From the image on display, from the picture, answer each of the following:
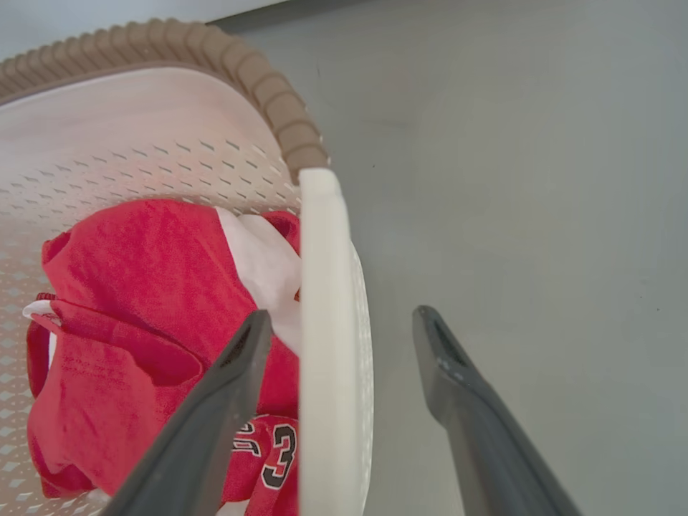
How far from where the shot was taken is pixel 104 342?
162mm

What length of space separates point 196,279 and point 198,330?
0.077 ft

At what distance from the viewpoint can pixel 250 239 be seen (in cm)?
15.3

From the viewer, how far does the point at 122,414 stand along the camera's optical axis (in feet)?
0.514

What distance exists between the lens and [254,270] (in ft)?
0.490

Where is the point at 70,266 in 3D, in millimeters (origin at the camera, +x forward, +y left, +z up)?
(166, 134, -4)

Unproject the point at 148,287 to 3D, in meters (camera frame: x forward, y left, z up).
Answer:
(0.163, 0.092, -0.014)

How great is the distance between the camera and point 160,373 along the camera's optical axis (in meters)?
0.157

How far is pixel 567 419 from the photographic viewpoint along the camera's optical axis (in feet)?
0.543

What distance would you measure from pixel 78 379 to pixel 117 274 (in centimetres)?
5.4

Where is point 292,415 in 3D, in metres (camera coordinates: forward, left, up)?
(0.161, 0.024, -0.073)

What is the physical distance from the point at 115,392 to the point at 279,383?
77 mm

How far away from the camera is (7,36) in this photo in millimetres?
216

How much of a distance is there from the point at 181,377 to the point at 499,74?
232mm

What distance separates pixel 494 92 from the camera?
201 millimetres

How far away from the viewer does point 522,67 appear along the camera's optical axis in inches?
7.77

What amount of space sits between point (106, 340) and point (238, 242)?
8.3 cm
